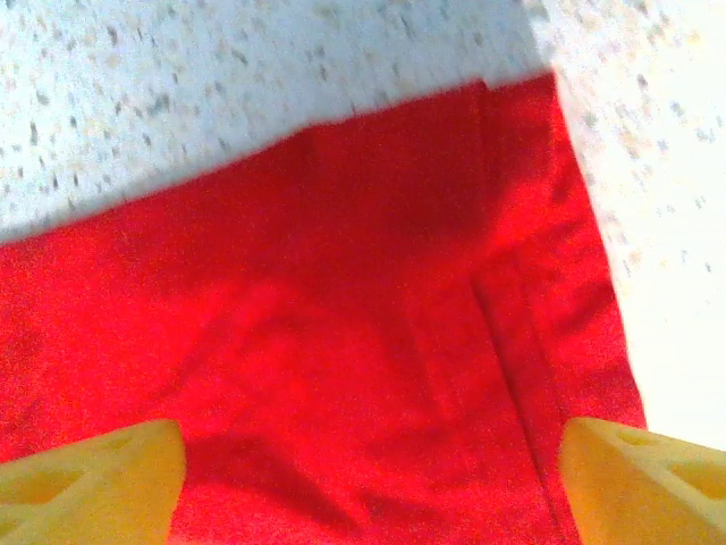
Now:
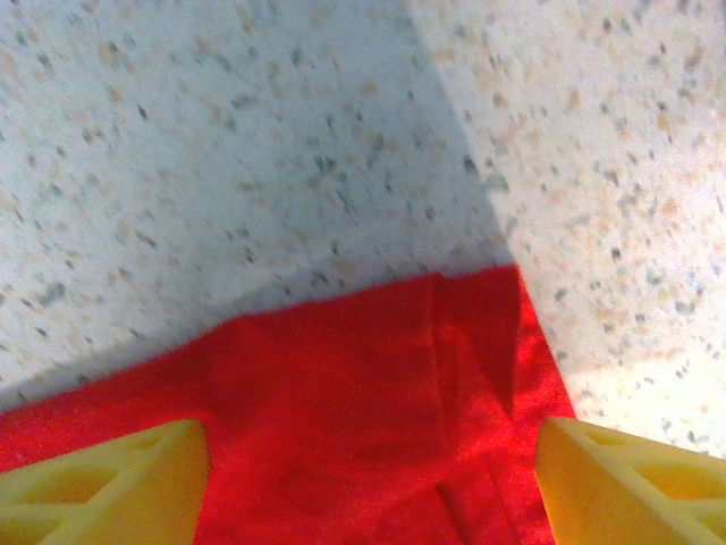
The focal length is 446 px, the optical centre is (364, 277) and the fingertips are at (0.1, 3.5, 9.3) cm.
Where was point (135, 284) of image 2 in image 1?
[227, 98]
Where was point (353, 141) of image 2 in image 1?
out of view
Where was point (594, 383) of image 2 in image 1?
[619, 208]
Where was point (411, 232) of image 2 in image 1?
[461, 55]
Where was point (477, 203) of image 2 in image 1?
[520, 31]
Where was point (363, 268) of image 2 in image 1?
[419, 87]
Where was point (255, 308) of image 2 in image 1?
[324, 119]
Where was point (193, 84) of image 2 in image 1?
out of view
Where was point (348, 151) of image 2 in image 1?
out of view
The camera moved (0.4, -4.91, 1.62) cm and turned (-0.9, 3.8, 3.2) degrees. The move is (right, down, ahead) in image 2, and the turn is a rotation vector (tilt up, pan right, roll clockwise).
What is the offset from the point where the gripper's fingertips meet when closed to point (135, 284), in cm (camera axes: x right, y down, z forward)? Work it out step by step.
Same point in image 1: (227, 98)
Lens distortion: small
Corrected for the turn = (227, 98) rotated by (0.9, -3.8, -3.2) degrees = (183, 94)
Shift in y = 94 − 284 = -190 px
Pixels from centre = 94 − 277 = -183 px
Depth = (focal length × move down − pixels from centre × move ahead) / shift = (446 × (-4.91) − (-183) × 1.62) / (-190) = (-2189.86 − (-296.46)) / (-190) = -1893.4 / (-190) = 10.0 cm
Right of the camera = (x − centre x) × depth / focal length = (135 − 364) × 10.0 / 446 = -5.1 cm
Down from the camera = (y − centre y) × depth / focal length = (284 − 277) × 10.0 / 446 = 0.2 cm
Offset = (right, down, depth) − fingertips = (-5.1, 0.2, 10.0) − (0.1, 3.5, 9.3) = (-5.2, -3.3, 0.7) cm
Between the fingers? no
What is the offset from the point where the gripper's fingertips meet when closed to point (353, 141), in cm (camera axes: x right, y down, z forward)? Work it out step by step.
Same point in image 1: out of view, so can't triangulate
Estimated depth ≈ 9.1 cm
Right of the camera = (x − centre x) × depth / focal length = (353 − 364) × 9.1 / 446 = -0.2 cm
Down from the camera = (y − centre y) × depth / focal length = (141 − 277) × 9.1 / 446 = -2.8 cm
Offset = (right, down, depth) − fingertips = (-0.2, -2.8, 9.1) − (0.1, 3.5, 9.3) = (-0.3, -6.3, -0.2) cm
Between the fingers? no
